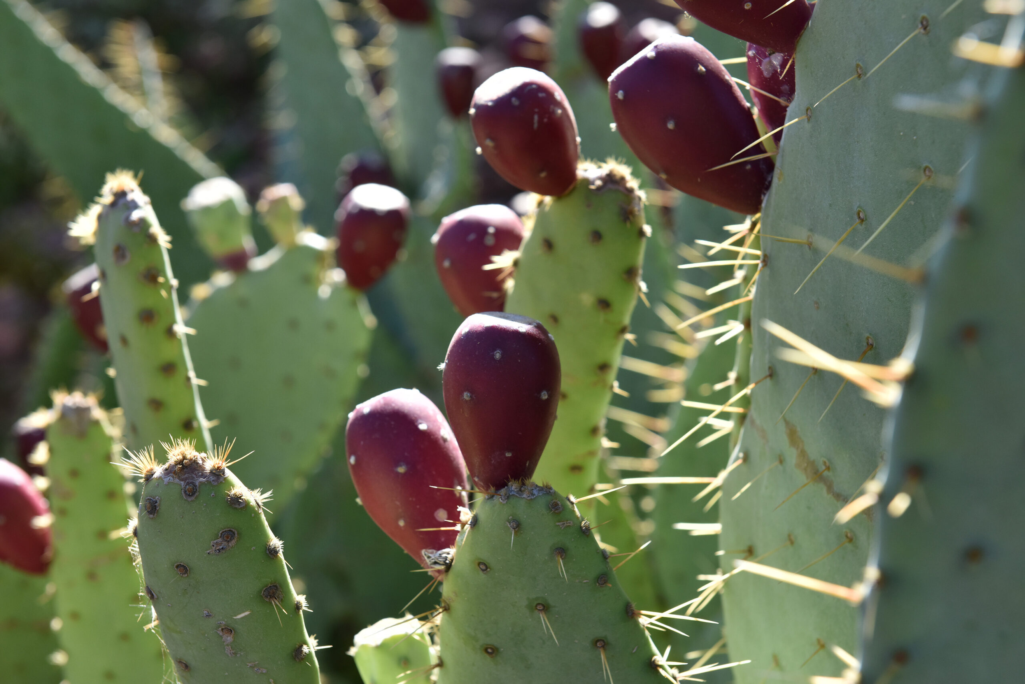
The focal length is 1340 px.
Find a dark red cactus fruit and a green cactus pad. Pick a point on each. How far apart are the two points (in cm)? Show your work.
Dark red cactus fruit: at (407, 470), depth ≈ 43.0 cm
Green cactus pad: at (582, 308), depth ≈ 50.0 cm
Gap across the image ≈ 8.0 cm
Depth gap = 50.0 − 43.0 = 7.0 cm
Total distance = √(gap across the image² + depth gap²) = √(8.0² + 7.0²) = 10.6 cm
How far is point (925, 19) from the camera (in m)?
0.38
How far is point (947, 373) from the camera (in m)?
0.32
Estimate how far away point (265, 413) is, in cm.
68.6
